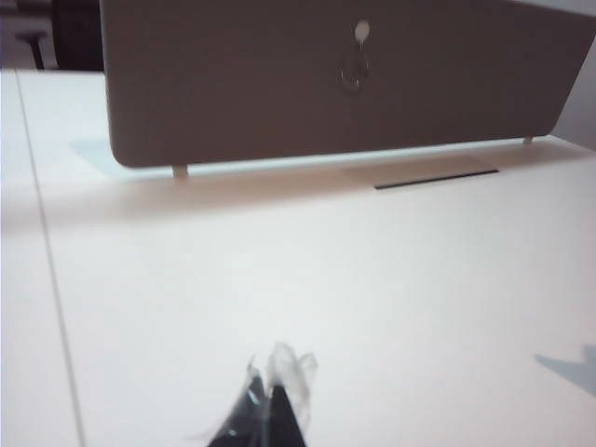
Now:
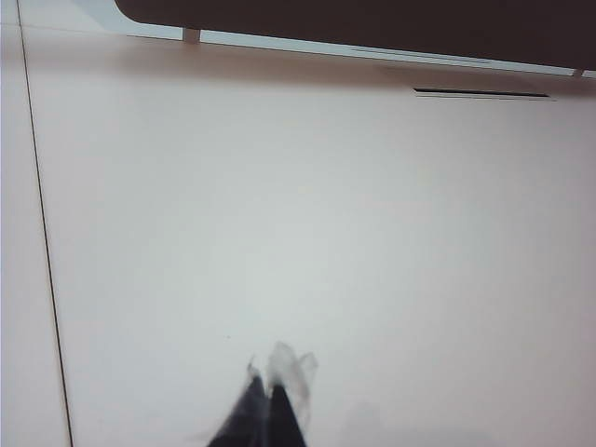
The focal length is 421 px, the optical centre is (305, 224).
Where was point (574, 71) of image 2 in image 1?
[523, 139]
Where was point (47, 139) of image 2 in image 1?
[70, 297]
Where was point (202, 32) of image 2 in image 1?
[189, 166]
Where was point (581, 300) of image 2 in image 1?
[522, 379]
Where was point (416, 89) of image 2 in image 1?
[377, 187]
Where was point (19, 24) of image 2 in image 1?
[36, 186]
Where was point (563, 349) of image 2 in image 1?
[504, 429]
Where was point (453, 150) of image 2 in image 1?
[411, 245]
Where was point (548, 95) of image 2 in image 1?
[499, 170]
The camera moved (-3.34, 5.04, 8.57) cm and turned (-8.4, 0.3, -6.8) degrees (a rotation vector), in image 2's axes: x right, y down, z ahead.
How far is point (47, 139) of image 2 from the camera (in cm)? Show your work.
Match in image 1: (70, 297)
Lens distortion: small
Without the rotation = (70, 297) rotated by (8.4, -0.3, 6.8) degrees = (66, 207)
Disparity in y = 207 − 139 = 68 px
Pixels from centre = 207 − 224 = -17 px
Depth = (focal length × move down − pixels from centre × move ahead) / disparity = (421 × 5.04 − (-17) × 8.57) / 68 = (2121.84 − (-145.69)) / 68 = 2267.53 / 68 = 33.3 cm
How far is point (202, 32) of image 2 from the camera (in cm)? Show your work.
Match in image 1: (189, 166)
Lens distortion: small
Without the rotation = (189, 166) rotated by (8.4, -0.3, 6.8) degrees = (194, 87)
Disparity in y = 87 − 32 = 55 px
Pixels from centre = 87 − 224 = -137 px
Depth = (focal length × move down − pixels from centre × move ahead) / disparity = (421 × 5.04 − (-137) × 8.57) / 55 = (2121.84 − (-1174.09)) / 55 = 3295.93 / 55 = 59.9 cm
